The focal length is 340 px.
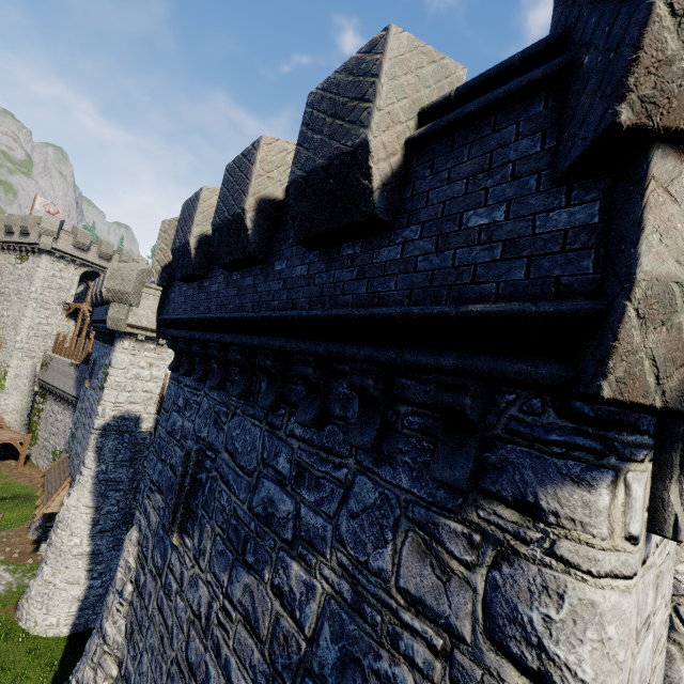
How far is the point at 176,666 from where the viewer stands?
556 cm

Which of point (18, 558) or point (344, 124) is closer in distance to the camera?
point (344, 124)

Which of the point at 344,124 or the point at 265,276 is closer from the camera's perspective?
the point at 344,124

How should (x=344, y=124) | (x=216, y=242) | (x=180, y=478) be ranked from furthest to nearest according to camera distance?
(x=180, y=478) → (x=216, y=242) → (x=344, y=124)

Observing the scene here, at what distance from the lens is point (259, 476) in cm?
496

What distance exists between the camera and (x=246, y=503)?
506cm

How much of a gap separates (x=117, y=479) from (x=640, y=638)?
2042 cm

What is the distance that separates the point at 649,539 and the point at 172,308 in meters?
9.25

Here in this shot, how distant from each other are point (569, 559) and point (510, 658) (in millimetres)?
786

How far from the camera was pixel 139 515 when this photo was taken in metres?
8.61

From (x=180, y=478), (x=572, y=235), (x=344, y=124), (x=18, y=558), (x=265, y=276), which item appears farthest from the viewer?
(x=18, y=558)

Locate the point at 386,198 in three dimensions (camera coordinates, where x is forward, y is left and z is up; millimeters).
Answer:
(3156, -409, 1327)

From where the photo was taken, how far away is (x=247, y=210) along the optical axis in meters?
4.91

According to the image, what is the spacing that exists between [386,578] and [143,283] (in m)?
18.3

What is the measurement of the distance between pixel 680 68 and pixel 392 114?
2084mm

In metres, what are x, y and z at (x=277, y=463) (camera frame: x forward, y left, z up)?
(4.70, 0.89, -1.67)

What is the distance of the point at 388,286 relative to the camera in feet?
10.3

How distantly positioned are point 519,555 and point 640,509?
853 mm

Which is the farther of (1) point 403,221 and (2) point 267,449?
(2) point 267,449

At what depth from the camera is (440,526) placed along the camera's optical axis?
9.21 feet

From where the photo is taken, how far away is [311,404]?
4.20 meters

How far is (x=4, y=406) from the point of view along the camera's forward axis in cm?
3203

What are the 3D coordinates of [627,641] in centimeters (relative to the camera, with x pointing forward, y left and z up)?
(222, -185, -194)
